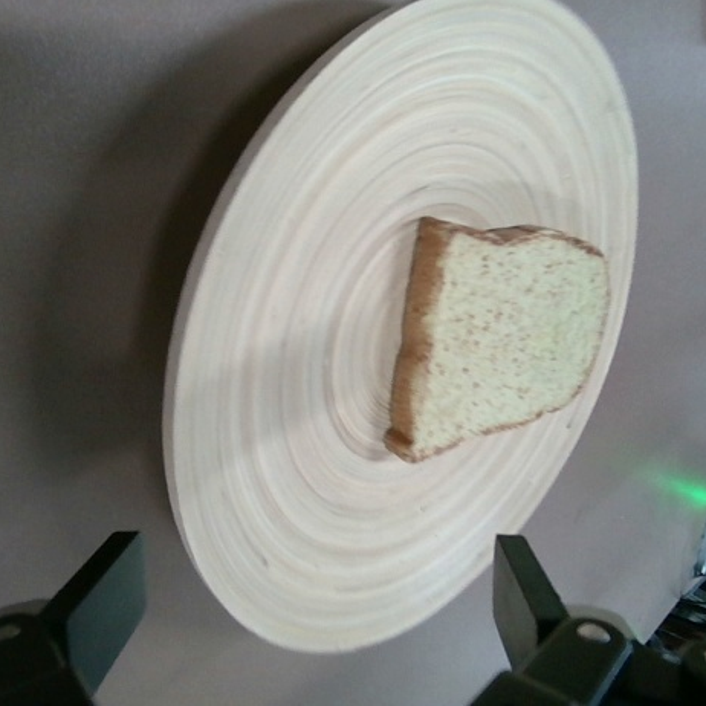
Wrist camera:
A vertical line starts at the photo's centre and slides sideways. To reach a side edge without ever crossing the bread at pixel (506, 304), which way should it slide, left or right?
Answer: Left
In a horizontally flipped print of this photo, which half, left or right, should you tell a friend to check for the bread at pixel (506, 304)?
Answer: Left
